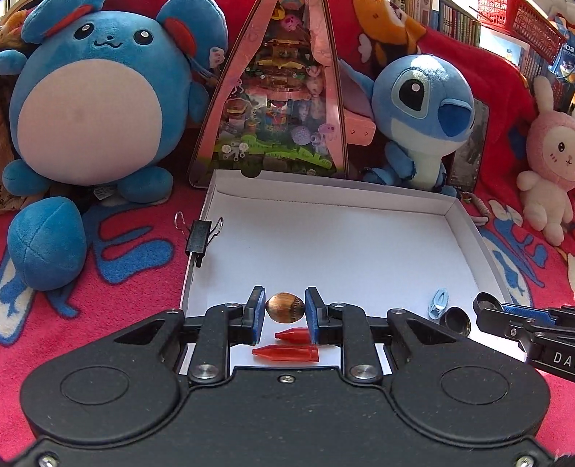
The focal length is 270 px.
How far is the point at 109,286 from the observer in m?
0.186

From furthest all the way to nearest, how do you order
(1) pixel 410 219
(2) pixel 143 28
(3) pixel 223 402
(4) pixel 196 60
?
(1) pixel 410 219 > (4) pixel 196 60 > (2) pixel 143 28 > (3) pixel 223 402

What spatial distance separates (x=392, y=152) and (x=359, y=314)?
0.257 metres

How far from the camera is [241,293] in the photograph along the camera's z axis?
20.7 cm

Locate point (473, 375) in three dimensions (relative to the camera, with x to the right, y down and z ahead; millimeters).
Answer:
(47, 36, 50)

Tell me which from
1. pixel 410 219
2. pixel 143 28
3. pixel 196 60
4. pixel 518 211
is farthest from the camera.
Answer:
pixel 518 211

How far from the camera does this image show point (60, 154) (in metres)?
0.166

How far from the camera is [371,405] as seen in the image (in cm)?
4.9

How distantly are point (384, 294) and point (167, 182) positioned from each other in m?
0.239

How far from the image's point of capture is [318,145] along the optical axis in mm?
268

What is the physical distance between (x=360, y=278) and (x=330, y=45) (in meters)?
0.204

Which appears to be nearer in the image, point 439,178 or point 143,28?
point 143,28

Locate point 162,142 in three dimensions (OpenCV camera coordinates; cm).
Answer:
(-11.9, -8.6, 22.8)

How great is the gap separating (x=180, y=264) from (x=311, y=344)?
0.411 feet

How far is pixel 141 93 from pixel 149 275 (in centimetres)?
15.3

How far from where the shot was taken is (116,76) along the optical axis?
6.24 inches

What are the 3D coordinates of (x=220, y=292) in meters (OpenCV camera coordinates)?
(-0.052, 0.046, 0.203)

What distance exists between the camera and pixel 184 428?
0.133 ft

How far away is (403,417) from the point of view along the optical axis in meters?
0.044

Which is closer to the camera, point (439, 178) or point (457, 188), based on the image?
point (439, 178)

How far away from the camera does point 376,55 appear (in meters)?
0.283

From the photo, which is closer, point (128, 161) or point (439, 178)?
point (128, 161)

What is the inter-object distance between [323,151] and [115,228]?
228 millimetres
